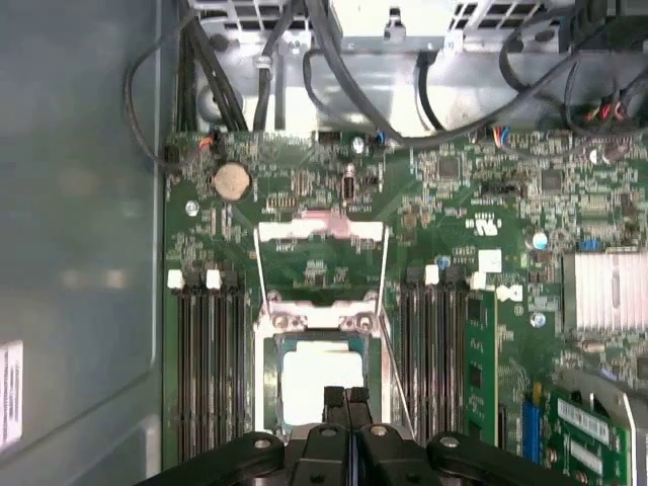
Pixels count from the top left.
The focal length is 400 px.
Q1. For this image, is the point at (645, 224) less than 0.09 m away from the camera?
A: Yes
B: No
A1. B

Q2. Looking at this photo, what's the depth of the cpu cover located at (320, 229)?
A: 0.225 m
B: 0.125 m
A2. A

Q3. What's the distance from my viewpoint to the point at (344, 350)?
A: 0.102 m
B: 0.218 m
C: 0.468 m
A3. B

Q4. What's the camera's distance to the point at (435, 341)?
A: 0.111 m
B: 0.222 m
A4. B

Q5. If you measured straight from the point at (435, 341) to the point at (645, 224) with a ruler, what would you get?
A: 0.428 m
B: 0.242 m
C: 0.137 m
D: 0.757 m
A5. C

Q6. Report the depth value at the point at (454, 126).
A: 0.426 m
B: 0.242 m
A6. B

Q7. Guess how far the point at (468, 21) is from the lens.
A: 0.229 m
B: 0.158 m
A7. A

